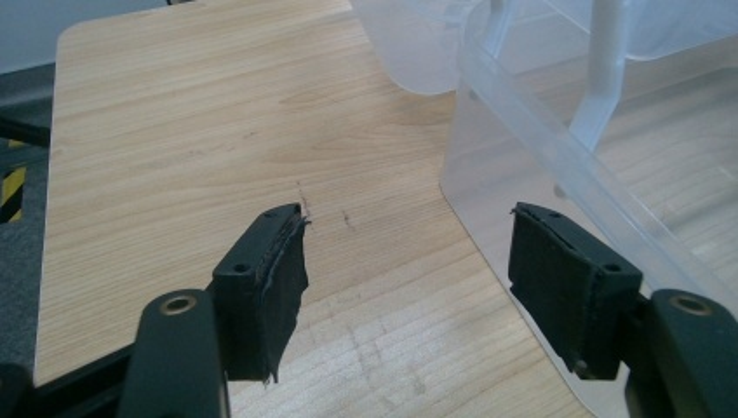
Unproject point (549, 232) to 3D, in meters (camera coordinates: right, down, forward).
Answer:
(0.041, 0.005, 0.085)

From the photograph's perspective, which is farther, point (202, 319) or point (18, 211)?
point (18, 211)

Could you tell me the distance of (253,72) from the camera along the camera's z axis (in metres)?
0.310

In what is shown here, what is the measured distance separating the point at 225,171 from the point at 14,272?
3.080 ft

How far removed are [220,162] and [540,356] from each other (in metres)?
0.224

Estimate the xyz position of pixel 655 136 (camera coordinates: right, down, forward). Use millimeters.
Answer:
(205, -52, 269)

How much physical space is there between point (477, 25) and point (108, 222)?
9.15 inches

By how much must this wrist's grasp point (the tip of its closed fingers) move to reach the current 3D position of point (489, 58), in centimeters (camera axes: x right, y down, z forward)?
(3.9, -6.8, 3.8)

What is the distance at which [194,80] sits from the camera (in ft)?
0.995

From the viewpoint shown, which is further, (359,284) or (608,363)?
(359,284)

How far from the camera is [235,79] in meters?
0.305

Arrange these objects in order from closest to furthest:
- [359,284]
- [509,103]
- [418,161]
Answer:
[509,103] → [359,284] → [418,161]

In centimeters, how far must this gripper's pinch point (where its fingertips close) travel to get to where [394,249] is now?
10.6

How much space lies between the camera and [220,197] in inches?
9.42

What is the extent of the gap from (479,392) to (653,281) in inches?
4.00

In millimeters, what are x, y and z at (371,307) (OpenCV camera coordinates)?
(1, 52, 200)

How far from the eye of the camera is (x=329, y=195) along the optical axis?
0.240 metres

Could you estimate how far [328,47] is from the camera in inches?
12.96

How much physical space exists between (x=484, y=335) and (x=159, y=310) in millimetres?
165

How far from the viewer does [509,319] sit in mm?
196

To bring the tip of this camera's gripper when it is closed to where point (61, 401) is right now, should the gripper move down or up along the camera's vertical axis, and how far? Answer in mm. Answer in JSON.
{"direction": "down", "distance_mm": 22}

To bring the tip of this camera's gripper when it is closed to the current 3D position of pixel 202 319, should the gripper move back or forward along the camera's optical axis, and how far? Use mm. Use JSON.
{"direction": "back", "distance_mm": 51}

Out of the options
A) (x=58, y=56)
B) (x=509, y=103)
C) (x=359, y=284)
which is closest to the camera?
(x=509, y=103)

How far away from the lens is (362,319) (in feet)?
0.643

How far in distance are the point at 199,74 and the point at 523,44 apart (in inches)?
10.07

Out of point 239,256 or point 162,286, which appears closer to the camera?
point 239,256

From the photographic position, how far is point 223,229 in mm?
226
